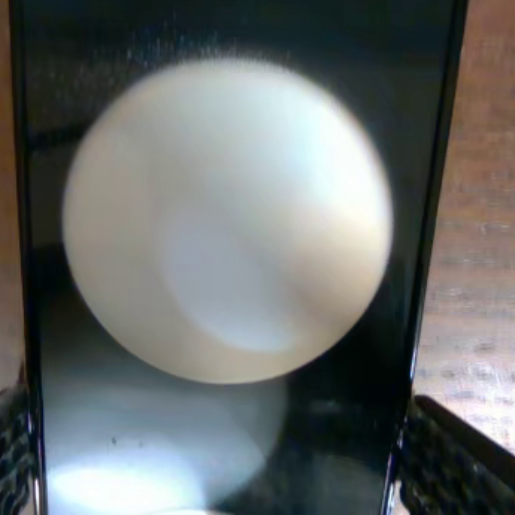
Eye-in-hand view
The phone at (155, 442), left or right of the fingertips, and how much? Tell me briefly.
Best guess: 0.012 meters left.

